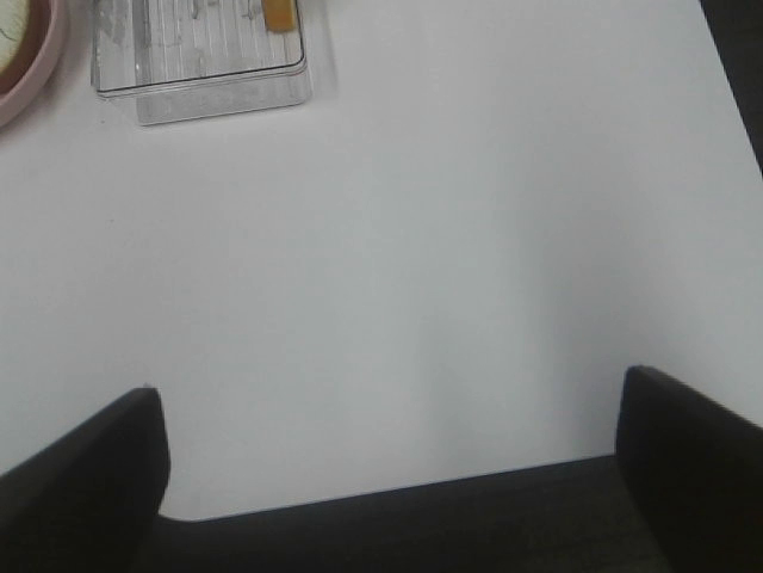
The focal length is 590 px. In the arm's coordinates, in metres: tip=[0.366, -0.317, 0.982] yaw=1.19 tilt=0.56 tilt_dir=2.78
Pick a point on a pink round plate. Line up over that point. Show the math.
Pink round plate: pixel (30, 84)
Where the gripper would land: (377, 397)
Gap right in the picture: about -0.228 m
Gap up in the picture: about 0.202 m
Picture right, in the arm's axes = (cos(yaw), sin(yaw)) = (cos(1.19), sin(1.19)) = (0.372, 0.928)
Picture up, in the arm's axes = (-sin(yaw), cos(yaw)) = (-0.928, 0.372)
Move = gap right * picture right + gap up * picture up = -0.228 * (0.372, 0.928) + 0.202 * (-0.928, 0.372) = (-0.272, -0.136) m
Goal = tip + move = (0.366, -0.317) + (-0.272, -0.136) = (0.094, -0.453) m
Length of the move = sqrt((-0.272)^2 + (-0.136)^2) = 0.304 m
Lined up before moving (within 0.02 m)? 0.304 >= 0.02, so no
